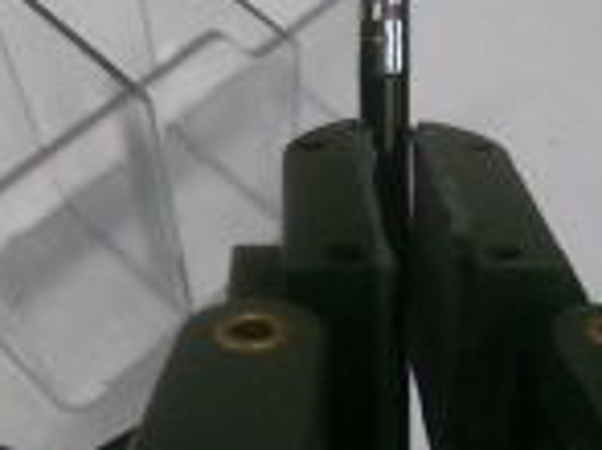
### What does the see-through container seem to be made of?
Clear plastic

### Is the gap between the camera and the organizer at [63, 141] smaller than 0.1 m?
no

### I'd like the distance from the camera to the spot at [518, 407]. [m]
0.088 m

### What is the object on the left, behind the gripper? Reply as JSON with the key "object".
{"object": "transparent container"}

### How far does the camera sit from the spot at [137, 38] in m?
0.254 m

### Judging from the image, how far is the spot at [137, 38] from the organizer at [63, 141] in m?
0.100 m

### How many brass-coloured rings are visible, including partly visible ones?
There are two brass-coloured rings visible.

